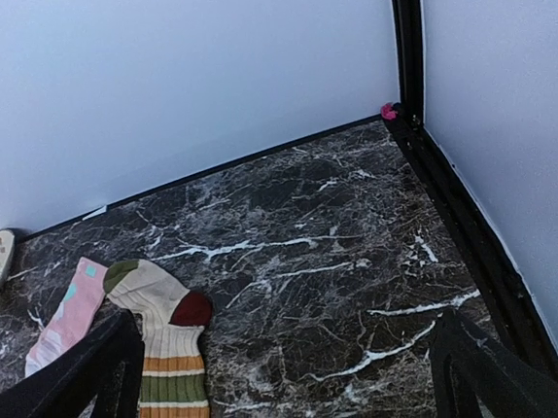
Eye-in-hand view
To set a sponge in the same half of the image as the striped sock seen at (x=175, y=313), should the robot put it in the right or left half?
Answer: left
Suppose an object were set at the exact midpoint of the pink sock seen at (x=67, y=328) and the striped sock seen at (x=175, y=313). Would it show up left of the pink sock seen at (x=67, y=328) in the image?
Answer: no
